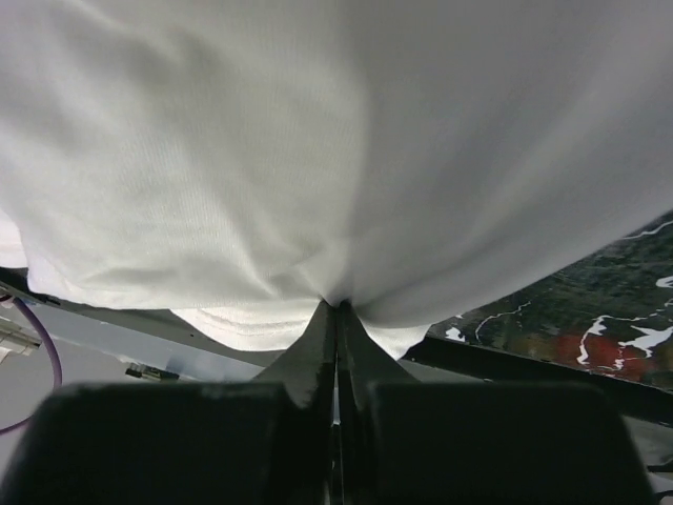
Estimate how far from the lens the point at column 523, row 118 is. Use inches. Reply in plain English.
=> Approximately 2.4 inches.
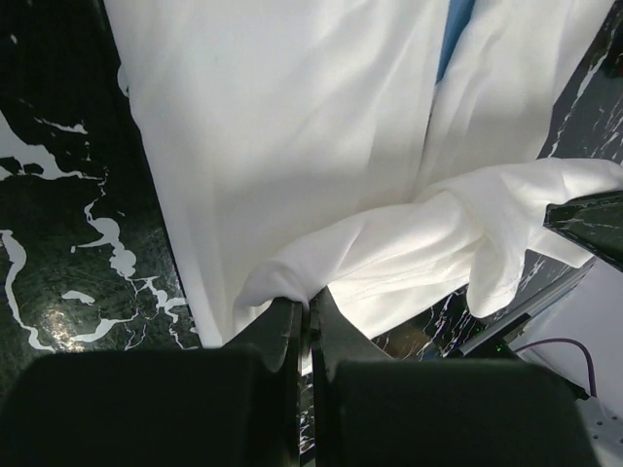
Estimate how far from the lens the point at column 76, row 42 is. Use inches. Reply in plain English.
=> Approximately 3.6 inches.
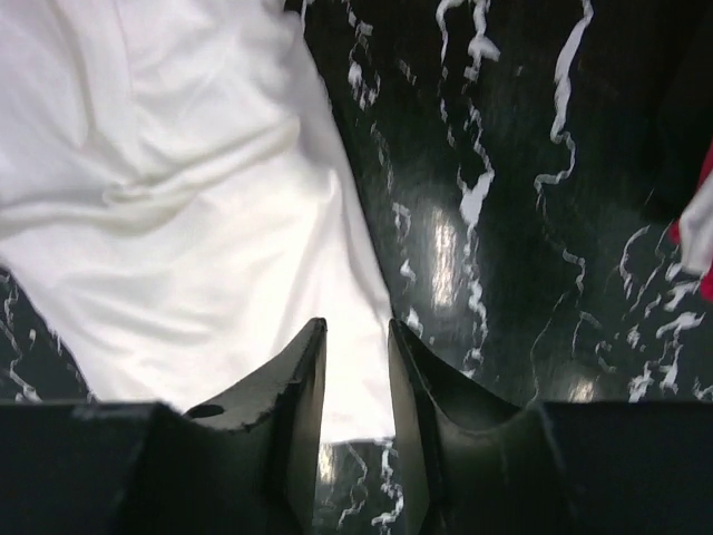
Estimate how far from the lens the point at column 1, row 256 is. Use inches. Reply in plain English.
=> Approximately 11.1 inches.
